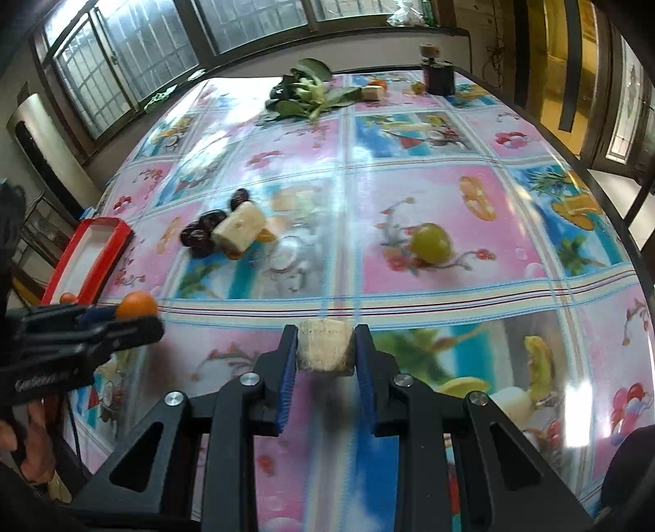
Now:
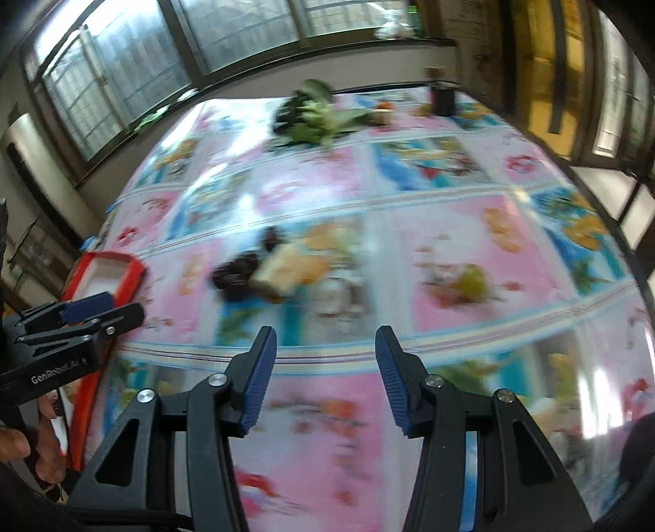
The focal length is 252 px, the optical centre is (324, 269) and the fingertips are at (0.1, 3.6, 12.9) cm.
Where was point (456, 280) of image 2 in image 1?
[413, 241]
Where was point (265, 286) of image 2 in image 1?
[221, 240]
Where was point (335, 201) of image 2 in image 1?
[308, 167]
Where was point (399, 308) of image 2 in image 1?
[348, 267]
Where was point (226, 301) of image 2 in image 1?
[191, 258]
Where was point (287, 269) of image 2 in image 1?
[241, 224]
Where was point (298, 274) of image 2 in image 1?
[253, 230]
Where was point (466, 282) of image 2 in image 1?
[424, 243]
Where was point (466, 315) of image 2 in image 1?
[422, 280]
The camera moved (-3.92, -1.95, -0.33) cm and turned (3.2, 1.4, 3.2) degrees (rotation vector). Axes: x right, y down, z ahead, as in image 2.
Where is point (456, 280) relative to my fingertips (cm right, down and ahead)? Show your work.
In image 1: (413, 241)
Lens distortion: too large to triangulate
Depth by eye ~ 16.6 cm
Right of the camera ~ 9.6 cm
Down from the camera ~ 0.8 cm
From the fingertips = (right, down, depth) - fingertips = (9.6, 0.8, 16.6) - (0.1, 3.6, 12.9) = (9.5, -2.8, 3.7) cm
Is that point where the fingertips would close? no
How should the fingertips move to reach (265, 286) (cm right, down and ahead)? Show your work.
In image 1: (221, 240)
Lens distortion: too large to triangulate
Depth by eye ~ 18.0 cm
Right of the camera ~ -4.4 cm
Down from the camera ~ 1.2 cm
From the fingertips = (right, down, depth) - fingertips = (-4.4, 1.2, 18.0) - (0.1, 3.6, 12.9) = (-4.5, -2.4, 5.1) cm
Is that point where the fingertips would close? no
